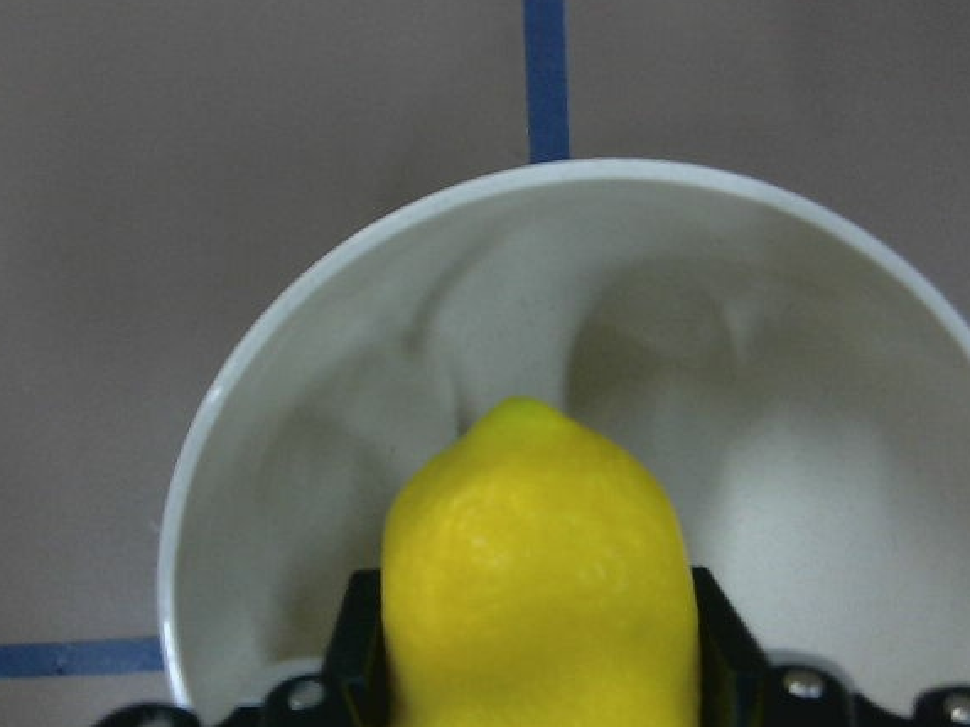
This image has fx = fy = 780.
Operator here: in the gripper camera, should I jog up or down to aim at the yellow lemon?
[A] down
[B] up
B

